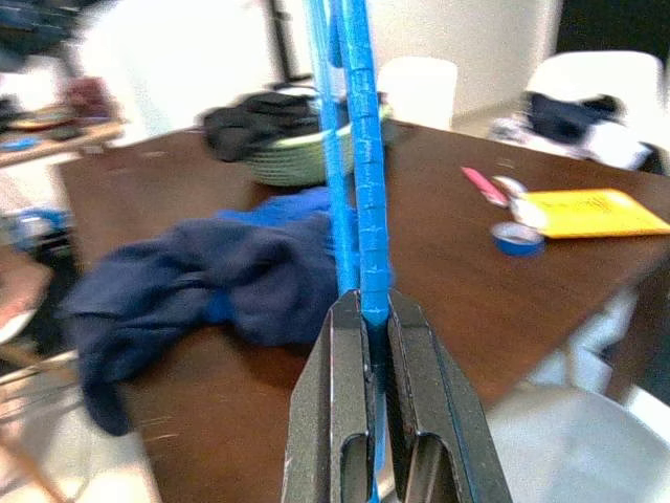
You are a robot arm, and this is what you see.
What's the distance from my viewpoint to the blue bars at (360, 157)? (Unit: cm) Round it. Just the number. -> 9
Can you tell how far the spot at (258, 300) is from the camera? (Unit: cm) Round it. Just the number. -> 37
Tell me which of the spot at (324, 483) and the spot at (489, 371) is more distant from the lens. -> spot at (489, 371)
